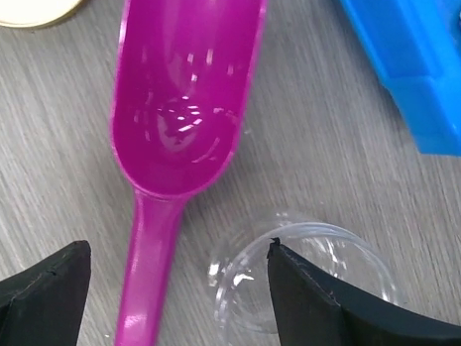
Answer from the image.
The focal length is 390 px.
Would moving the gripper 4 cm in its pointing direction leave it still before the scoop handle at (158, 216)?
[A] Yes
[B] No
[B] No
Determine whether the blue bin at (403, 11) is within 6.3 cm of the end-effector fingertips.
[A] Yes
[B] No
[B] No
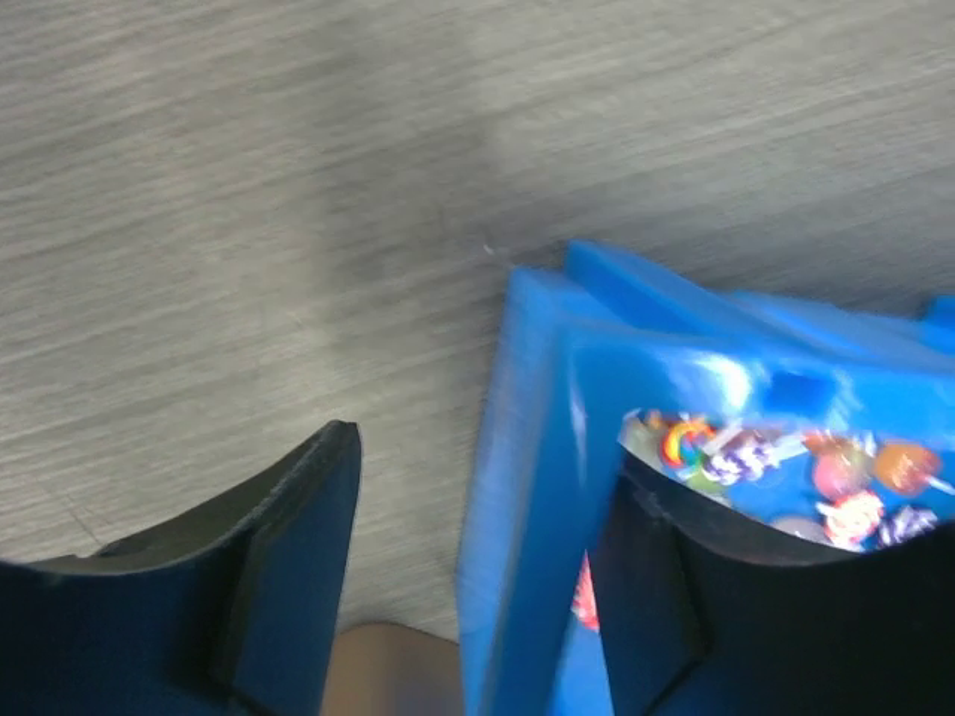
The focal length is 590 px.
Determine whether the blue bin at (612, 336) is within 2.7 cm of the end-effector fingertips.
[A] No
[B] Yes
[A] No
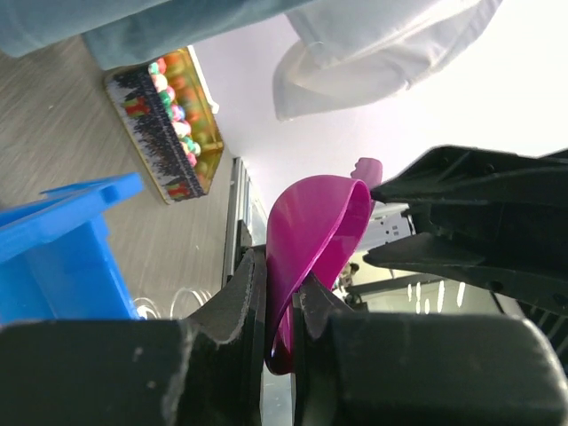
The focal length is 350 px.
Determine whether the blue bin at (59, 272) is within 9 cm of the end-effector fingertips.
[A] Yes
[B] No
[B] No
